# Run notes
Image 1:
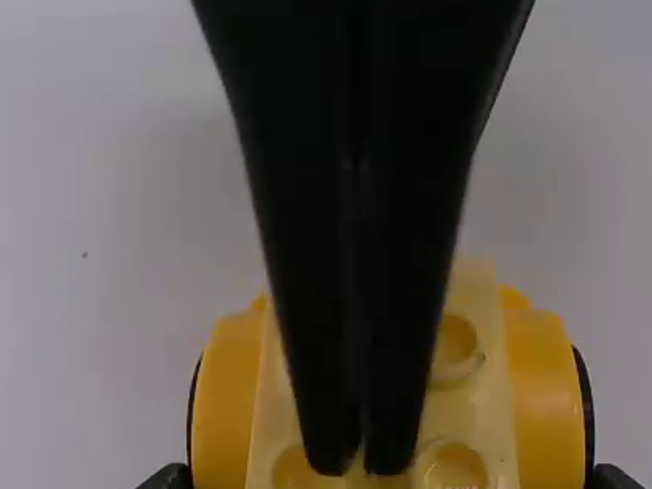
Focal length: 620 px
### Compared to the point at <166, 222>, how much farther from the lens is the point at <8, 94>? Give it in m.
About 0.036 m.

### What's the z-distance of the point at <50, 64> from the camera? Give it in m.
About 0.196 m.

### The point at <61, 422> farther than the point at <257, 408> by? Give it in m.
About 0.044 m.

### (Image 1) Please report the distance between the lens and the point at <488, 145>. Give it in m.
About 0.158 m.

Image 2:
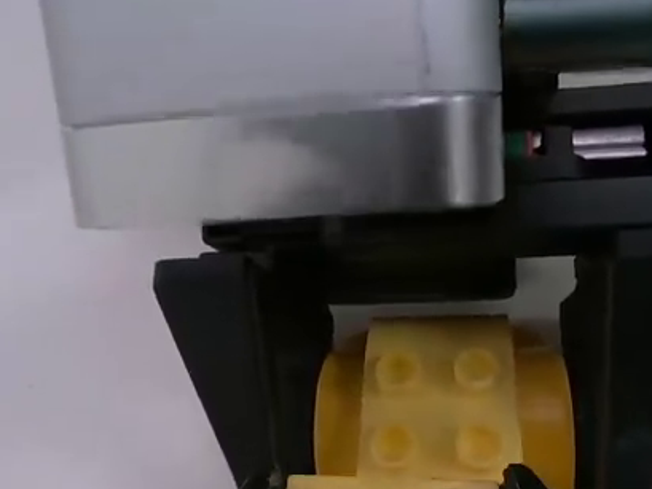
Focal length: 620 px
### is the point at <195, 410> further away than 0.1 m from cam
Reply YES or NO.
YES.

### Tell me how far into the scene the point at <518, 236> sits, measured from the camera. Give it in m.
About 0.102 m.

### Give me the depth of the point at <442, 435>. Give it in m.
About 0.109 m.

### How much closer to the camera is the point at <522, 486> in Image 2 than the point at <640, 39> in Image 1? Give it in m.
0.100 m.

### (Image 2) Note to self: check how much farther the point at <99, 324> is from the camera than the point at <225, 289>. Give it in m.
About 0.093 m.

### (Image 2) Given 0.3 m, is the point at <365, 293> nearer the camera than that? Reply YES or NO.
YES.

